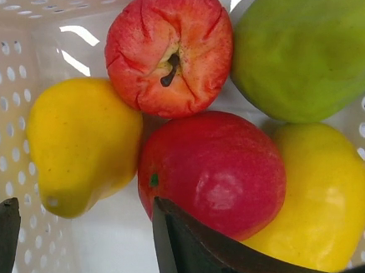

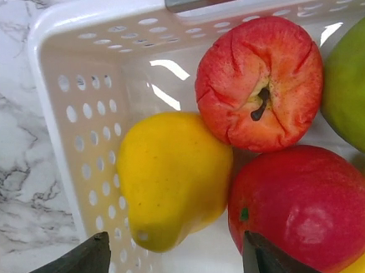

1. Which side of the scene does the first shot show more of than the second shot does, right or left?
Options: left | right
right
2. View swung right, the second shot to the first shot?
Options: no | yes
yes
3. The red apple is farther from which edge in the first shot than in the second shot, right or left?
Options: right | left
right
